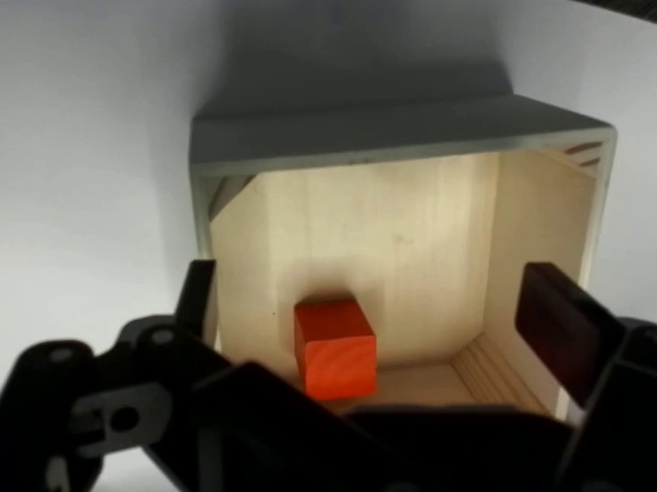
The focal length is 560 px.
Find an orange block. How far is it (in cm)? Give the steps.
Pixel: (340, 362)
Opposite edges: (329, 298), (342, 399)
Span in pixels = sqrt((342 - 329)**2 + (399 - 298)**2) = 102 px
Real span ~ 4.3 cm
Depth = focal length * real span / span in pixels = 560 * 4.3 / 102 = 23.6 cm
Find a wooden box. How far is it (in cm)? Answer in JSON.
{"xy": [401, 132], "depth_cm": 18.4}
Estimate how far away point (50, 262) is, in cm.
23.3
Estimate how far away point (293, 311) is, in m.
0.255
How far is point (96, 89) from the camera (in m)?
0.209
